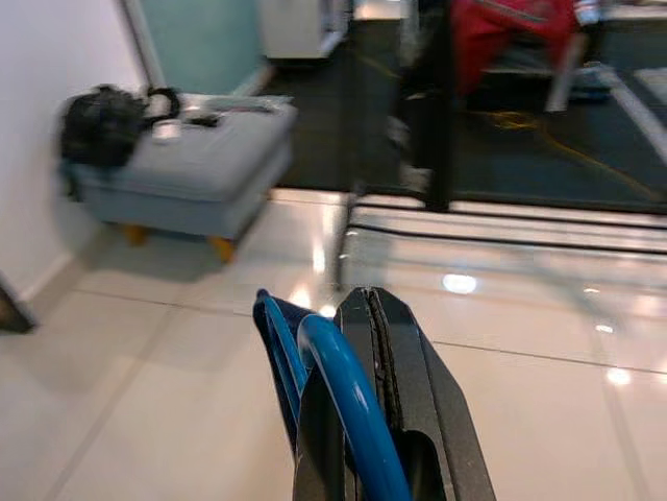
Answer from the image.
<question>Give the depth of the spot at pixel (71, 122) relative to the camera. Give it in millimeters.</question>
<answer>about 1037 millimeters</answer>
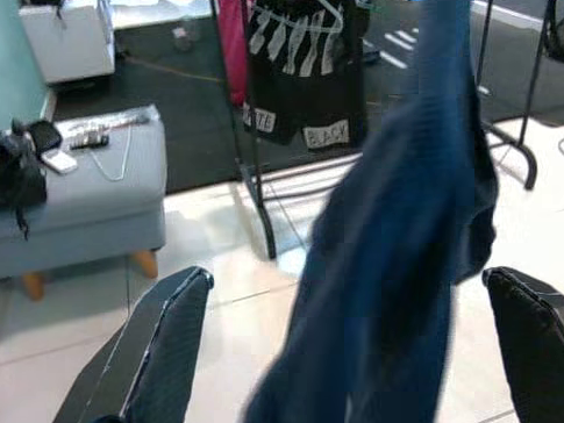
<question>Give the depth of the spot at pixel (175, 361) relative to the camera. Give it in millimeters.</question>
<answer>about 84 millimeters</answer>
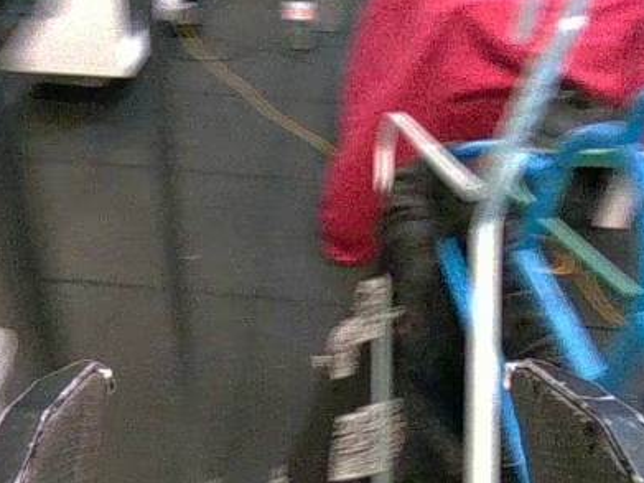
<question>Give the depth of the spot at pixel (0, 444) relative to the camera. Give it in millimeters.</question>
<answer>about 79 millimeters</answer>
